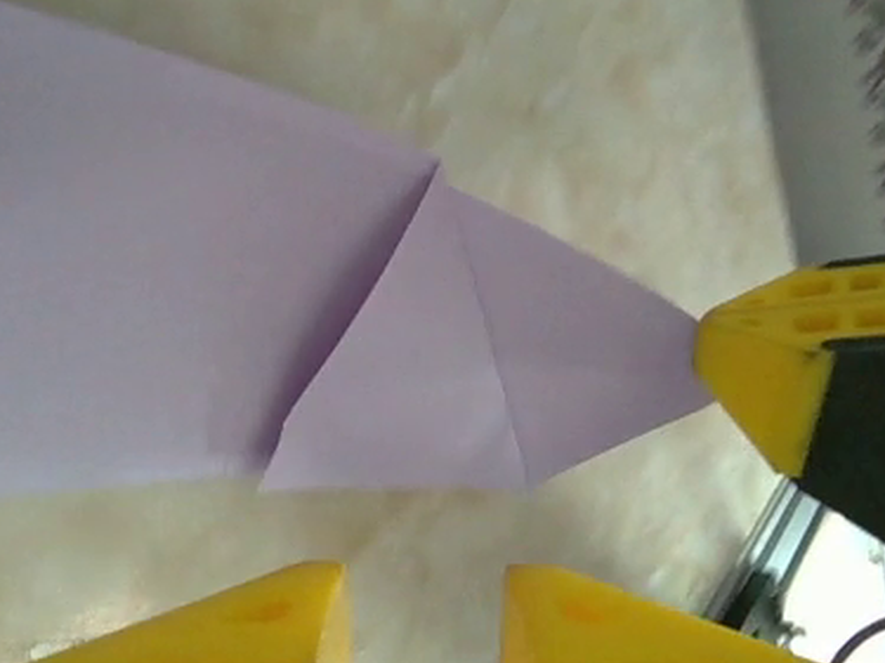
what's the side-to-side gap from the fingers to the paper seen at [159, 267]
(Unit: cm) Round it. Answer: 6 cm left
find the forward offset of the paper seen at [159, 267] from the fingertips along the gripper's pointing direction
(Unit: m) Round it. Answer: 0.13 m
